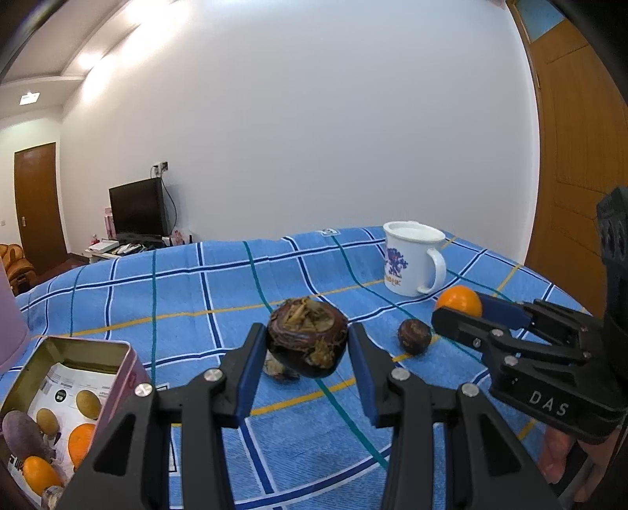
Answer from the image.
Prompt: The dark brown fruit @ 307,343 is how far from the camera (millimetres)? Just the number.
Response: 105

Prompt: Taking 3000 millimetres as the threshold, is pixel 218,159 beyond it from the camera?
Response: No.

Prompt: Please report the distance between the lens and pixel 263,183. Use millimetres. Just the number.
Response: 1315

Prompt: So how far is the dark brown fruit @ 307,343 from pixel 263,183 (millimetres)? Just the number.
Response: 1345

